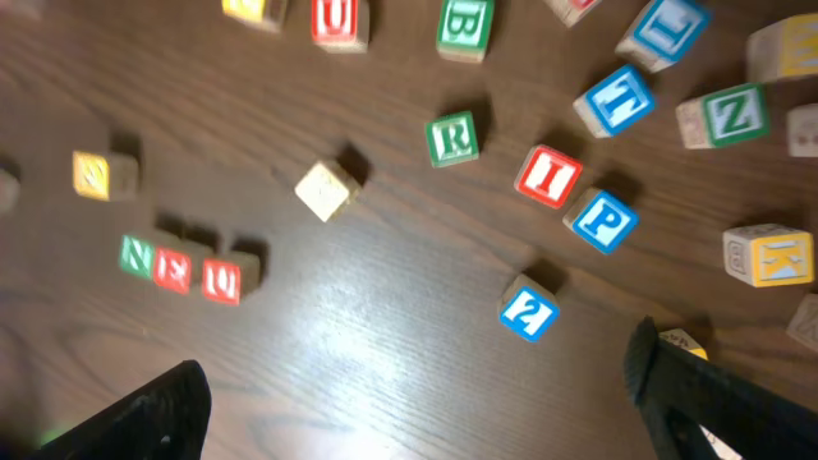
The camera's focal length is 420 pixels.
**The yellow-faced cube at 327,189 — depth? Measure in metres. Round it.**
Approx. 0.28 m

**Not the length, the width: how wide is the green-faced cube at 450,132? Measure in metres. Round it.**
Approx. 0.03 m

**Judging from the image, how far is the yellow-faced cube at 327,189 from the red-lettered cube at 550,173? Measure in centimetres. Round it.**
Approx. 15 cm

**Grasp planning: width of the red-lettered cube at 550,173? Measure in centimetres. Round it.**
Approx. 3 cm

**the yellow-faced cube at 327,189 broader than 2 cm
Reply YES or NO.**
YES

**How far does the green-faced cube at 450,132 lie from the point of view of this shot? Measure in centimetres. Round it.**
Approx. 26 cm

